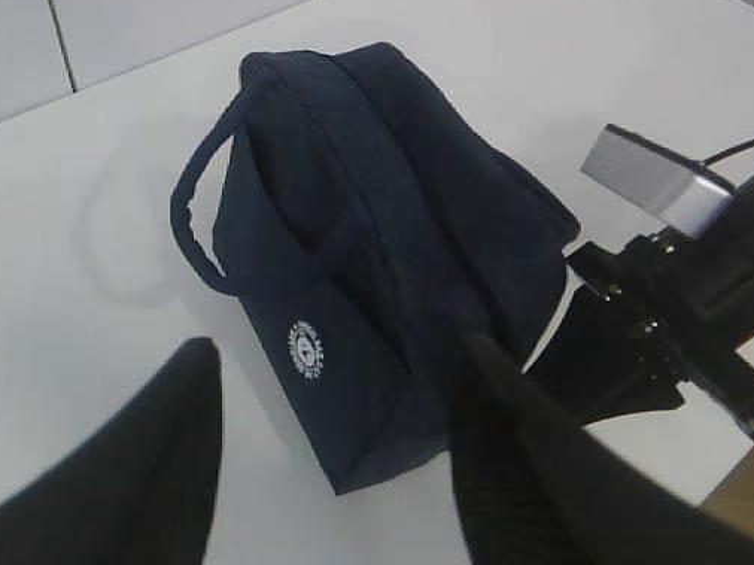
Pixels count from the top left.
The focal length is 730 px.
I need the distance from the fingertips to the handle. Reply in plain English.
Measured at the fingertips, my distance to the handle is 22.4 centimeters.
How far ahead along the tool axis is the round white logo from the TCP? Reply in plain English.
The fingertips would draw even with the round white logo after a forward move of 25.8 centimeters.
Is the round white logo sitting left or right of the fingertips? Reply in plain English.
With the gripper as reference, the round white logo sits to the left.
